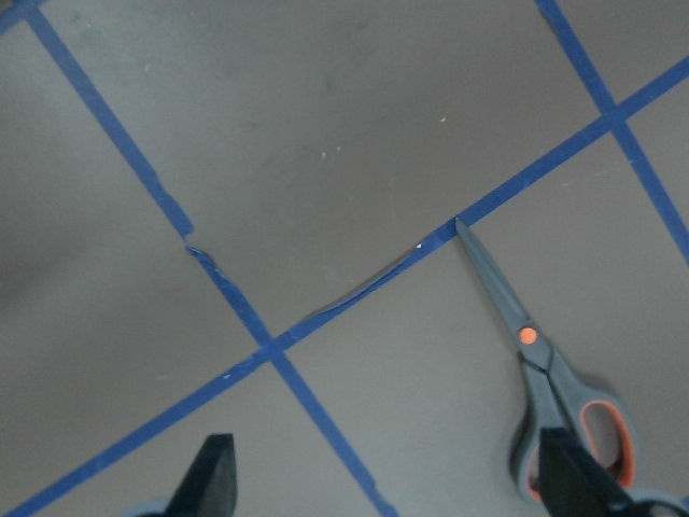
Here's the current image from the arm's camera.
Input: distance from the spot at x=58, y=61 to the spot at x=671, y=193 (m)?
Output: Close to 0.358 metres.
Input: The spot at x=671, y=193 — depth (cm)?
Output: That's 29.3 centimetres.
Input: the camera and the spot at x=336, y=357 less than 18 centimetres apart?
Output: Nope.
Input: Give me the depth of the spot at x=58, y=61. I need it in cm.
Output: That's 27.6 centimetres.
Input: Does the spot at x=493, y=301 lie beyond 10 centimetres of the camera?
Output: Yep.
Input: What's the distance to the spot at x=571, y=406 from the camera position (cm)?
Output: Roughly 29.9 centimetres.
